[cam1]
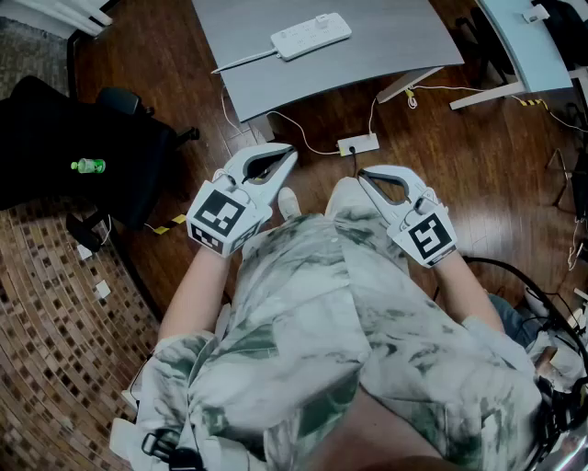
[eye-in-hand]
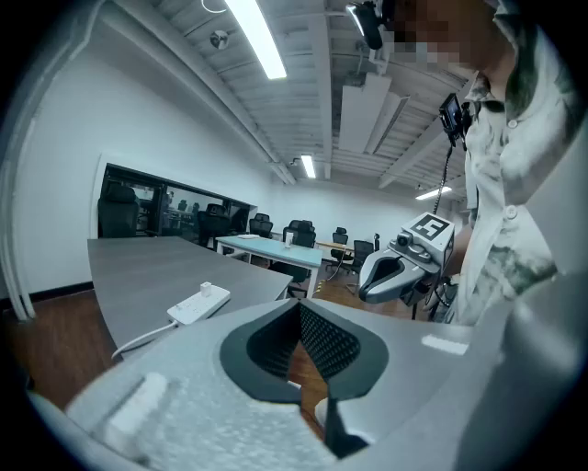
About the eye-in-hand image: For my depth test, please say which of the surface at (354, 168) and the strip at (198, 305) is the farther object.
The surface at (354, 168)
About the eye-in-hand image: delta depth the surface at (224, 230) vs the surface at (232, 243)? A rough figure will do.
About 0.5 m
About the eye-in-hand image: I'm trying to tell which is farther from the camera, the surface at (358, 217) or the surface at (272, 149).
The surface at (358, 217)
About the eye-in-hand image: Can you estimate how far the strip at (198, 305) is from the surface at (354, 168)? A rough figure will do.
About 4.2 m
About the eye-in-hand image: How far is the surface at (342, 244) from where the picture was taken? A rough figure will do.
About 3.7 m
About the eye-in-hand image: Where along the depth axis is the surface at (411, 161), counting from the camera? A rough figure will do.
About 1.9 m
